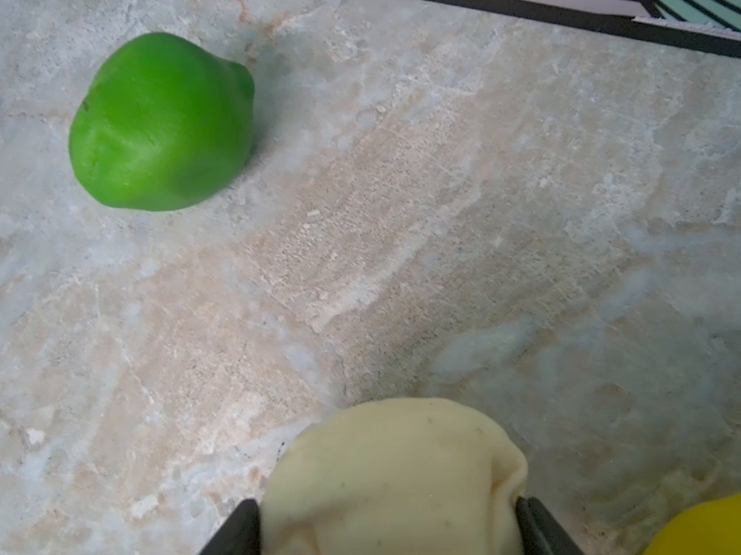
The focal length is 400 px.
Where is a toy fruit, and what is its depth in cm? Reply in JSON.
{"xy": [163, 121], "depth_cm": 12.8}
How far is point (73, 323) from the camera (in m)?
0.166
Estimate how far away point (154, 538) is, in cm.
14.3
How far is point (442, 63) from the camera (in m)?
0.173
